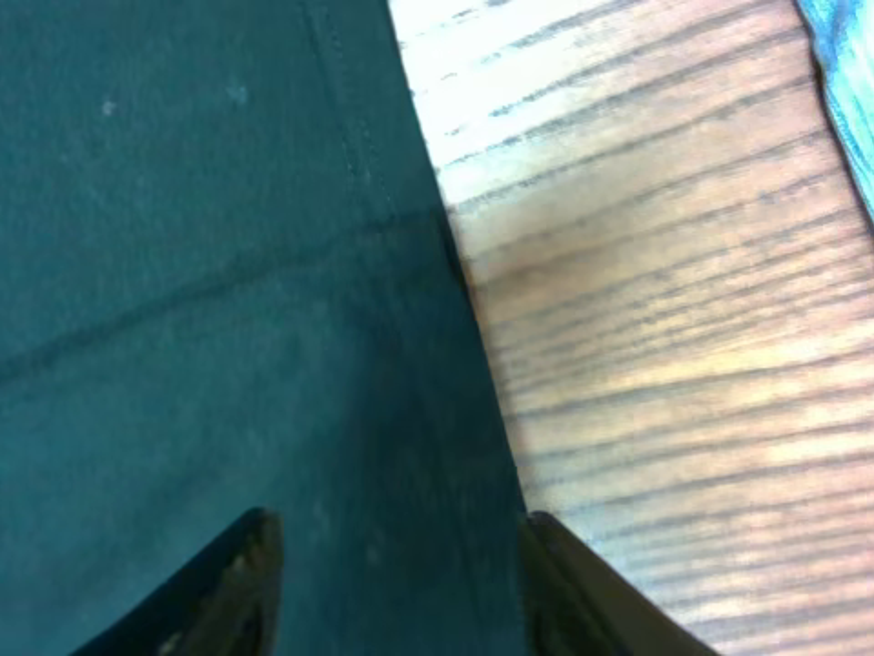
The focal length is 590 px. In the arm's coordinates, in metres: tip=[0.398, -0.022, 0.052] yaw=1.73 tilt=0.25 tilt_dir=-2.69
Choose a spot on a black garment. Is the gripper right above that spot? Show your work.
Black garment: at (148, 330)
Going straight down, the gripper lands at: (413, 417)
Gap right in the image ≈ -0.070 m
Gap up in the image ≈ 0.021 m
Image right, in the arm's axes = (cos(yaw), sin(yaw)) = (cos(1.73), sin(1.73)) = (-0.159, 0.987)
Image up, in the arm's axes = (-sin(yaw), cos(yaw)) = (-0.987, -0.159)
Move = gap right × image right + gap up × image up = -0.070 × (-0.159, 0.987) + 0.021 × (-0.987, -0.159) = (-0.010, -0.072) m
Goal = tip + move = (0.398, -0.022) + (-0.010, -0.072) = (0.388, -0.094) m
Length of the move = √((-0.010)² + (-0.072)²) = 0.073 m
Lined up (within 0.02 m)? 0.073 ≥ 0.02, so no
